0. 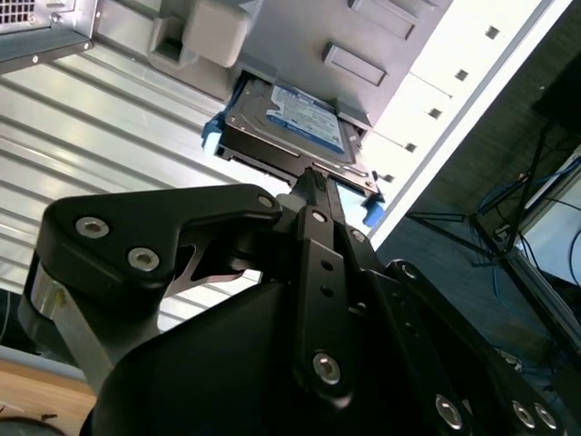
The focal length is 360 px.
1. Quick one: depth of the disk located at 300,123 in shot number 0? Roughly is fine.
25 centimeters
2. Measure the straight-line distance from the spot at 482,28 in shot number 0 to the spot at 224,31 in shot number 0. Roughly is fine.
24 centimeters
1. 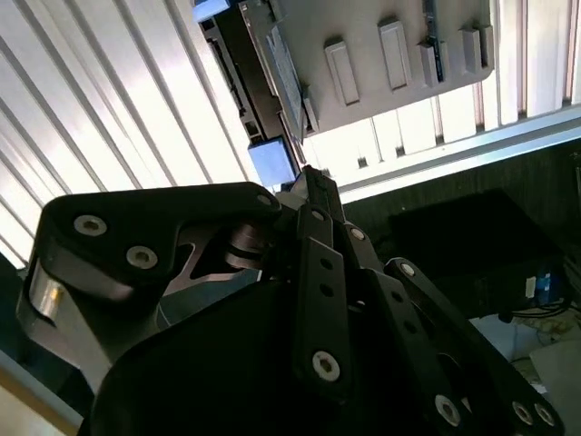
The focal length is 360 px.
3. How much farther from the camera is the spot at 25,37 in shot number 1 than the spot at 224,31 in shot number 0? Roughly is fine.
13 centimeters
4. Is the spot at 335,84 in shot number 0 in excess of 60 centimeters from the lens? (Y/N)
N
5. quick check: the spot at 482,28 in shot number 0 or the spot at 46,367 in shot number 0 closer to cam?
the spot at 482,28 in shot number 0
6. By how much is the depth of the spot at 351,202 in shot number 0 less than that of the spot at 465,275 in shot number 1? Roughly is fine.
83 centimeters
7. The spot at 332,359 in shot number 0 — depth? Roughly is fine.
7 centimeters
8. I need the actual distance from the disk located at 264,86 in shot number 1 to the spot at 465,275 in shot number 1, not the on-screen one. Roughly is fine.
105 centimeters
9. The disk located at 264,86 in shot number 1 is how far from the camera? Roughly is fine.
19 centimeters
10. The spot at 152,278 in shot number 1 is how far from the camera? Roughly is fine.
7 centimeters
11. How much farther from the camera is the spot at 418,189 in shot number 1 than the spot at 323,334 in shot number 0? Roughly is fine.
122 centimeters
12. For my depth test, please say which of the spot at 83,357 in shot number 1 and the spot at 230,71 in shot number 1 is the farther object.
the spot at 230,71 in shot number 1
